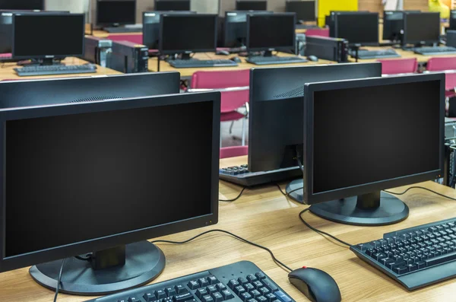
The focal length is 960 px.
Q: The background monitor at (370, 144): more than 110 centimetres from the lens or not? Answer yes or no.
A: yes
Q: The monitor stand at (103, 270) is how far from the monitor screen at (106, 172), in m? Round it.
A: roughly 0.22 metres
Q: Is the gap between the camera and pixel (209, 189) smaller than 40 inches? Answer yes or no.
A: no
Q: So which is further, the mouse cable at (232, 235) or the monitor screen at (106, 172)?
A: the mouse cable
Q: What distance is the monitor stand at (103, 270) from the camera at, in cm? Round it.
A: roughly 199 centimetres
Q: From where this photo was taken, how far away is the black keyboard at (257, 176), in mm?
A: roughly 2566 millimetres
